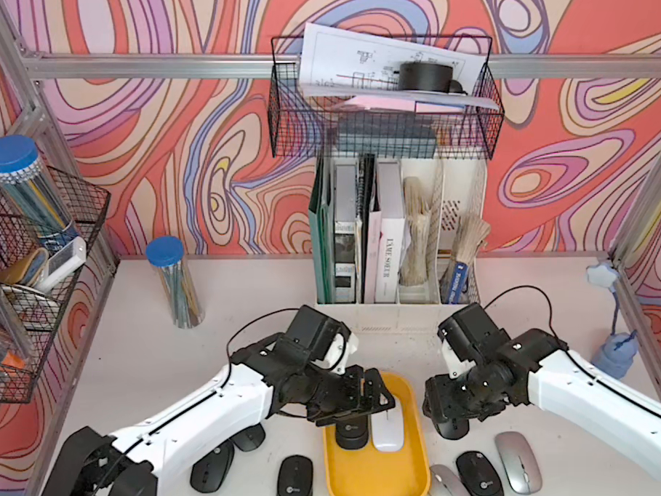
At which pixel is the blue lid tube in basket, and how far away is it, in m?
(14, 163), 0.706 m
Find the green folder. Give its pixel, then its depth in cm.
(322, 214), 88.3 cm
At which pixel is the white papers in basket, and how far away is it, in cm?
(331, 59), 86.9 cm
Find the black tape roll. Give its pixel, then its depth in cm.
(414, 77), 84.0 cm
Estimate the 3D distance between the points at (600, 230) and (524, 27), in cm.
53.2
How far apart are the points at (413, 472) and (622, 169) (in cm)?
75.5
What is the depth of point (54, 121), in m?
0.984
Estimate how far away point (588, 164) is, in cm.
109.7
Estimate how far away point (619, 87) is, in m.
0.967
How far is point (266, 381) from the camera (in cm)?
59.8
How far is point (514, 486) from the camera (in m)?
0.894
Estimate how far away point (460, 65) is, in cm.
87.9
